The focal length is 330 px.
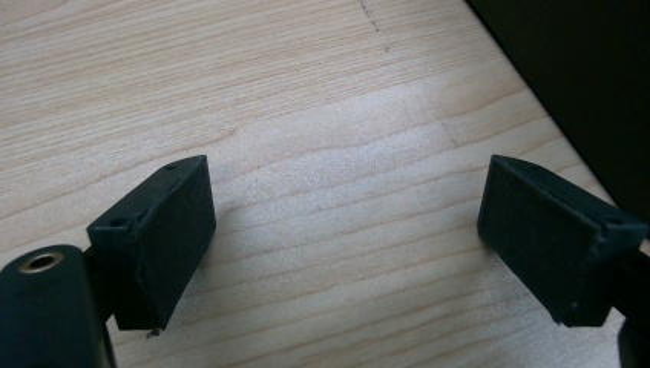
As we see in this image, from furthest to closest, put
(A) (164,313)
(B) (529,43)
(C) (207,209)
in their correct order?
(B) (529,43), (C) (207,209), (A) (164,313)

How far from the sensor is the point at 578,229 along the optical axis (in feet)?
0.20

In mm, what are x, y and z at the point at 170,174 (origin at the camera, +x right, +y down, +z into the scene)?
(-35, -2, 75)

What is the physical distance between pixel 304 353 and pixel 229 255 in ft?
0.11

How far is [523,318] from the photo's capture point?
0.09m

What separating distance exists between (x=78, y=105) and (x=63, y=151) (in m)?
0.02

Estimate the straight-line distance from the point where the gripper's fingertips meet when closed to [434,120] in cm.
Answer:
3.7

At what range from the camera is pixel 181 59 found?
0.414 ft

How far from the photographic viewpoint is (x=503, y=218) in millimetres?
82

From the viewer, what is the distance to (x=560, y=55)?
0.10 metres

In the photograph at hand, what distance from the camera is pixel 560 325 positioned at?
0.292 ft

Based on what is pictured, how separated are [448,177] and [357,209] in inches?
1.24

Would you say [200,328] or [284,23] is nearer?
[200,328]

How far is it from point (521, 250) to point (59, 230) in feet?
0.42

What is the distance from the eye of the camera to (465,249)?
0.319 feet

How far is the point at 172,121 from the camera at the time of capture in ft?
0.38

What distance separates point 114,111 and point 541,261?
136mm

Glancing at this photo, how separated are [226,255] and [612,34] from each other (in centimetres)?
12.3

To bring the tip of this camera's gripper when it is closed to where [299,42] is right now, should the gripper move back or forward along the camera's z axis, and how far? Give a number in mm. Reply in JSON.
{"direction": "forward", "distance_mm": 18}

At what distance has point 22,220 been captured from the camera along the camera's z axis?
0.328 feet

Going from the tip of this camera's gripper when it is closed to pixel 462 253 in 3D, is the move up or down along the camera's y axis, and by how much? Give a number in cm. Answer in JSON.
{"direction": "down", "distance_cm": 1.8}

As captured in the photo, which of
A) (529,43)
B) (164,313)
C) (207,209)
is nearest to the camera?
(164,313)

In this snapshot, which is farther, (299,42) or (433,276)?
(299,42)

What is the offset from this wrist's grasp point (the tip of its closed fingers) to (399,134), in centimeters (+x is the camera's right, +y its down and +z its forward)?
(1.5, -1.9, 0.2)

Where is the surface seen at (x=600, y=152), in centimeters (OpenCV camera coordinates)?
(8.5, -1.0, 10.2)

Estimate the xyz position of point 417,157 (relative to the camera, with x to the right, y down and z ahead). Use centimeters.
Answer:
(3.0, -0.9, 11.0)
